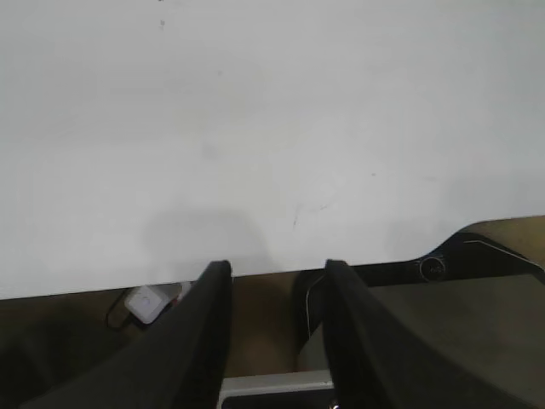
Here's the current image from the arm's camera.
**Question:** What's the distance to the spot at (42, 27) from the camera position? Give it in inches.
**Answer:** 13.6 in

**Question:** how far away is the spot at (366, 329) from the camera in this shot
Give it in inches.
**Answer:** 3.4 in

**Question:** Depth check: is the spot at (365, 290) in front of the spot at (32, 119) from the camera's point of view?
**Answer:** Yes

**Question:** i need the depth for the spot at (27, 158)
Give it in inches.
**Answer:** 13.4 in

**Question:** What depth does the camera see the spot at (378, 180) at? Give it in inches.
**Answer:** 13.3 in

